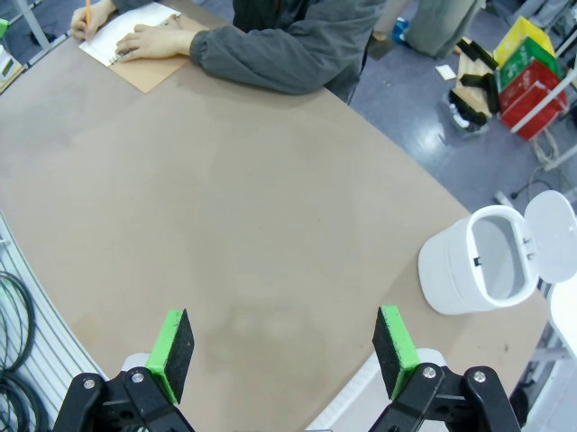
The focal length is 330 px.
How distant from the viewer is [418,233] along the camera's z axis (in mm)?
500

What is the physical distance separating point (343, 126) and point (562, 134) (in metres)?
2.520

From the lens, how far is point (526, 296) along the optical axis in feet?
1.112

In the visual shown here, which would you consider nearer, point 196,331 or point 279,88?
point 196,331

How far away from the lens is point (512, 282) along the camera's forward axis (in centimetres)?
40.3

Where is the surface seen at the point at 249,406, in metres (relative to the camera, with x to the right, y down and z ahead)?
(-0.054, 0.250, 0.398)

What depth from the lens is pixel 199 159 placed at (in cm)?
49.9

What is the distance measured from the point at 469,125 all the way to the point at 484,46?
1167mm

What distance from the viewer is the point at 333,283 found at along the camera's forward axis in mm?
462

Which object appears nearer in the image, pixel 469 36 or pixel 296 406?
pixel 296 406

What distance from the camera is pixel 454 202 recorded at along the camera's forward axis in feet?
1.727

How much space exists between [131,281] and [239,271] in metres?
0.161

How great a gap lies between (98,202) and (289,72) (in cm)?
37.3

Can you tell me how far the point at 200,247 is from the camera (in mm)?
458

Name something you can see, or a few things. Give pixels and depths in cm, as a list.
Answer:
- notebook [120, 26]: 58.0 cm

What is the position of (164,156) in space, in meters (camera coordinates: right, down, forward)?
(-0.201, -0.109, 0.495)

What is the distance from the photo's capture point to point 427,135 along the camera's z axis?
1.657 m

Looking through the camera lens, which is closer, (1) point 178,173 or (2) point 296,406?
(2) point 296,406
